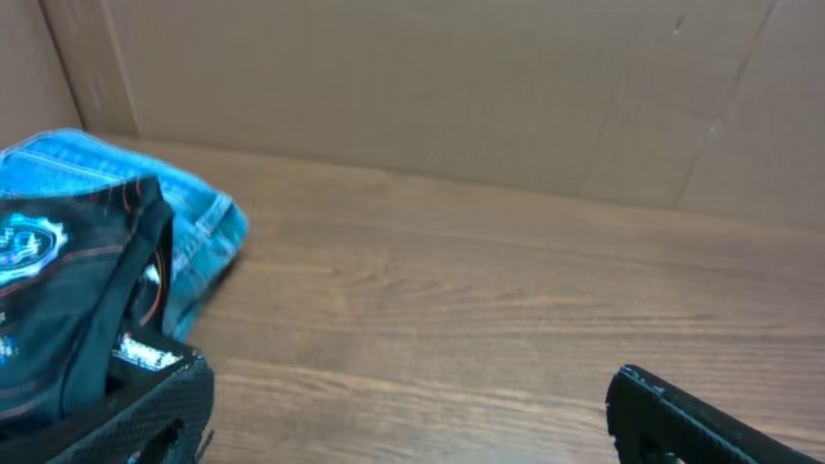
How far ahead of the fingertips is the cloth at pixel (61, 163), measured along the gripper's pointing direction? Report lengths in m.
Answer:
0.236
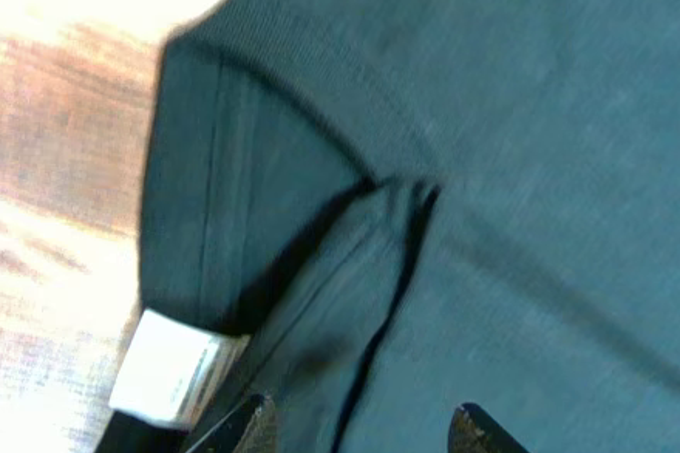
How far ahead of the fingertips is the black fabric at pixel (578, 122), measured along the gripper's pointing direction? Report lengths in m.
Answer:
0.114
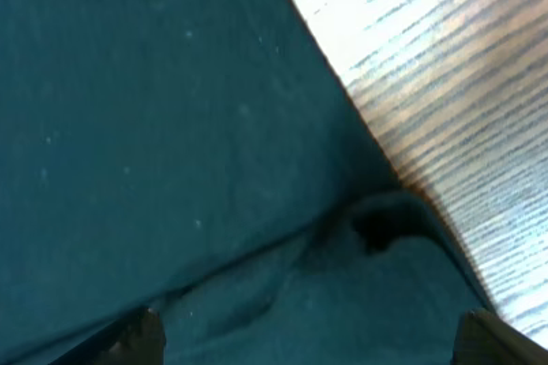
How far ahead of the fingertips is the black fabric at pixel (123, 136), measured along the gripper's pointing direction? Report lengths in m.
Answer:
0.130
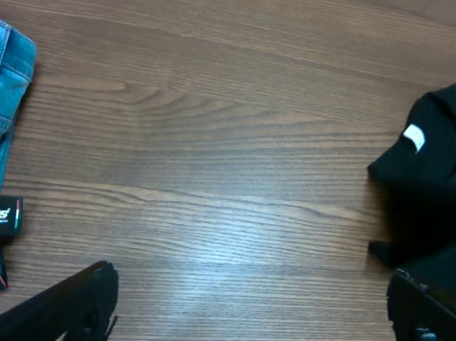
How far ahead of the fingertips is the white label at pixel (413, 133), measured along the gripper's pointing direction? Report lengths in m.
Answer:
0.346
